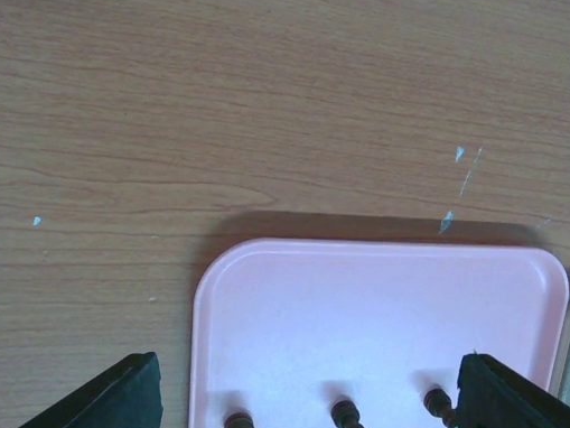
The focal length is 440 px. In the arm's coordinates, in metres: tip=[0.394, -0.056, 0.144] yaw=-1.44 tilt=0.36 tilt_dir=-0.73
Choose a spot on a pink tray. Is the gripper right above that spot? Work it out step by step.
Pink tray: at (307, 324)
Going straight down, the gripper lands at: (241, 248)
Offset right in the image ≈ 0.034 m
Offset up in the image ≈ -0.047 m
Image right, in the arm's axes = (cos(yaw), sin(yaw)) = (cos(-1.44), sin(-1.44)) = (0.130, -0.991)
Image up, in the arm's axes = (-sin(yaw), cos(yaw)) = (0.991, 0.130)
Move = offset right × image right + offset up × image up = 0.034 × (0.130, -0.991) + (-0.047) × (0.991, 0.130) = (-0.042, -0.040) m
Goal = tip + move = (0.394, -0.056) + (-0.042, -0.040) = (0.352, -0.096) m
Length of the move = √((-0.042)² + (-0.040)²) = 0.058 m
Lined up (within 0.02 m)? 0.058 ≥ 0.02, so no
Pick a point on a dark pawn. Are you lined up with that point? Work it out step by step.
Dark pawn: at (345, 413)
Going straight down, the gripper lands at: (241, 248)
Offset right in the image ≈ 0.054 m
Offset up in the image ≈ -0.100 m
Image right, in the arm's axes = (cos(yaw), sin(yaw)) = (cos(-1.44), sin(-1.44)) = (0.130, -0.991)
Image up, in the arm's axes = (-sin(yaw), cos(yaw)) = (0.991, 0.130)
Move = offset right × image right + offset up × image up = 0.054 × (0.130, -0.991) + (-0.100) × (0.991, 0.130) = (-0.092, -0.067) m
Goal = tip + move = (0.394, -0.056) + (-0.092, -0.067) = (0.302, -0.123) m
Length of the move = √((-0.092)² + (-0.067)²) = 0.114 m
Lined up (within 0.02 m)? 0.114 ≥ 0.02, so no
